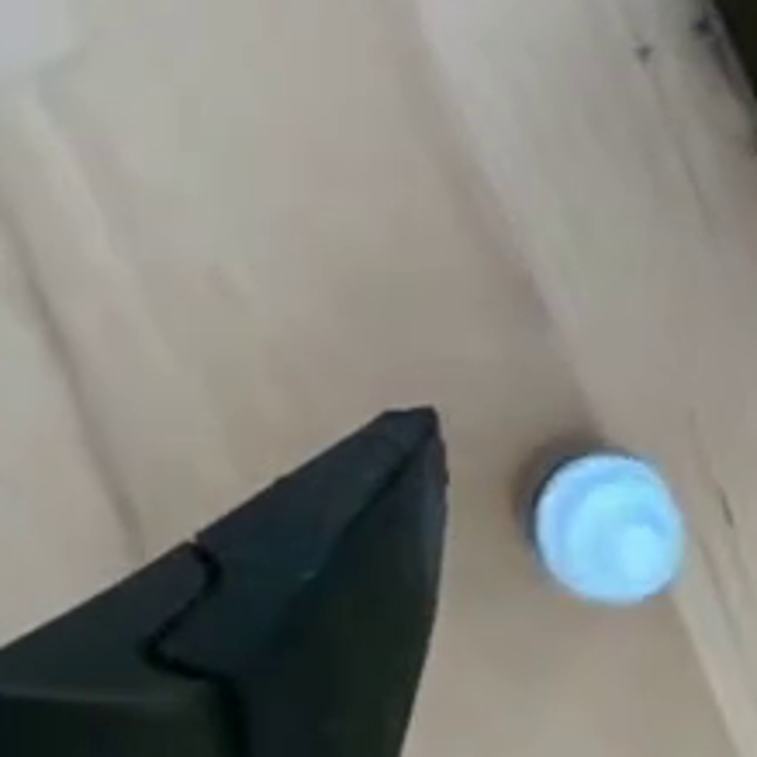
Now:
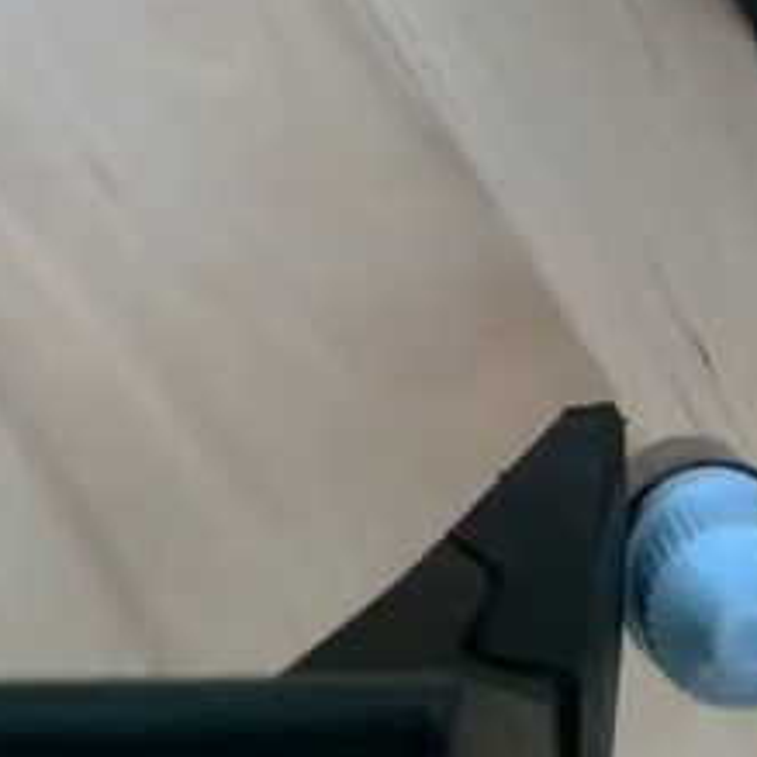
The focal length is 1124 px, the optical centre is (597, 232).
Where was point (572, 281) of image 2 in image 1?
[621, 429]
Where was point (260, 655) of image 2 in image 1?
hidden
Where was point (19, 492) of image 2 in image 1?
[105, 555]
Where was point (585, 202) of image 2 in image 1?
[642, 360]
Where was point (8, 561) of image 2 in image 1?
hidden
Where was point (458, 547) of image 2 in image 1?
on the gripper
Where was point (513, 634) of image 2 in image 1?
on the gripper
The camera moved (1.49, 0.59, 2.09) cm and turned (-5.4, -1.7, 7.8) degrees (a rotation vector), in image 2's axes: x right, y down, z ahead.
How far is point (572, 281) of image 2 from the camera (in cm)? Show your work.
Same point in image 1: (621, 429)
Lens distortion: small
With the camera's turn undone = (621, 429) rotated by (5.4, 1.7, -7.8) degrees = (673, 315)
Parallax in x = 673 − 572 = 101 px
Pixels from centre = 673 − 597 = 76 px
Depth = (focal length × move right − pixels from centre × move ahead) ÷ parallax = (1124 × 1.49 − 76 × 2.09) ÷ 101 = (1674.76 − 158.84) ÷ 101 = 1515.92 ÷ 101 = 15.0 cm
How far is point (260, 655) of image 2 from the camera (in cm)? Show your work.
Same point in image 1: hidden, so can't triangulate
Depth by eye ≈ 14.3 cm
